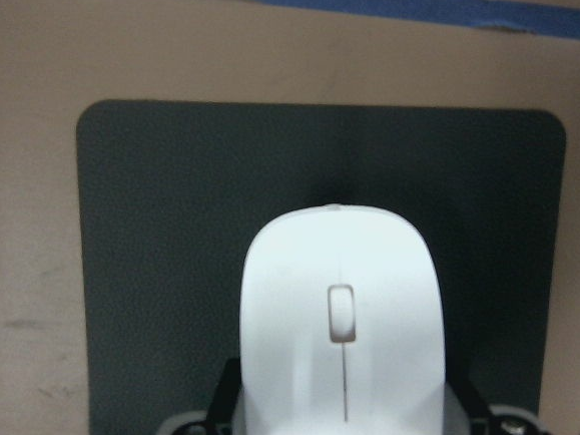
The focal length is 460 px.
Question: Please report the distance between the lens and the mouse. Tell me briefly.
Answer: 137mm, roughly.

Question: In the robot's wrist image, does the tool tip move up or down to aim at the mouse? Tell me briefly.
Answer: Up, in the image.

